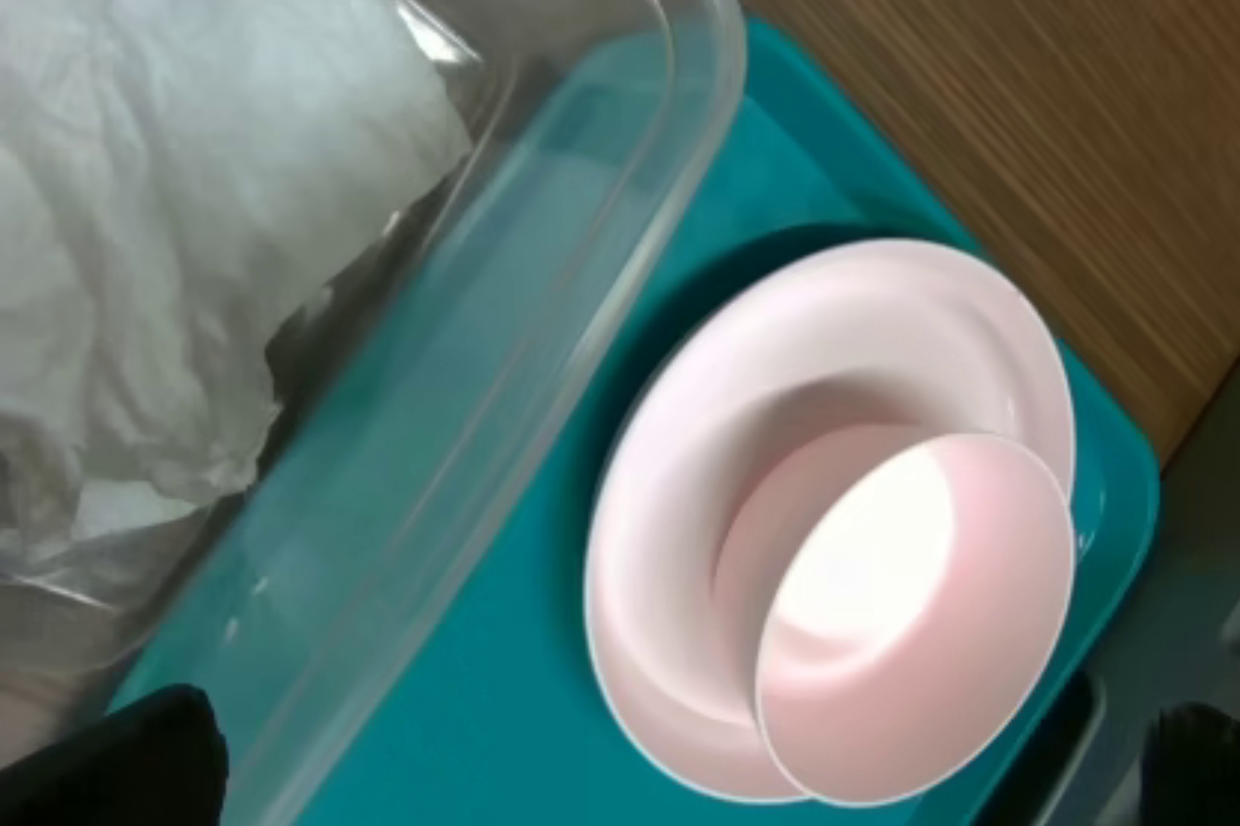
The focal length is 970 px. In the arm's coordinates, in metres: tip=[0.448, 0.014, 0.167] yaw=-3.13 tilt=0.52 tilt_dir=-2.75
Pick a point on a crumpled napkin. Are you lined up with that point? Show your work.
Crumpled napkin: at (60, 132)
Spot straight below the gripper: (364, 378)
Offset right in the picture ≈ -0.053 m
Offset up in the picture ≈ 0.058 m
Picture right, in the arm's axes = (cos(yaw), sin(yaw)) = (cos(-3.13), sin(-3.13)) = (-1.000, -0.012)
Picture up, in the arm's axes = (-sin(yaw), cos(yaw)) = (0.012, -1.000)
Move = offset right × picture right + offset up × picture up = -0.053 × (-1.000, -0.012) + 0.058 × (0.012, -1.000) = (0.054, -0.057) m
Goal = tip + move = (0.448, 0.014) + (0.054, -0.057) = (0.502, -0.043) m
Length of the move = √(0.054² + (-0.057)²) = 0.079 m
Lined up (within 0.02 m)? 0.079 ≥ 0.02, so no
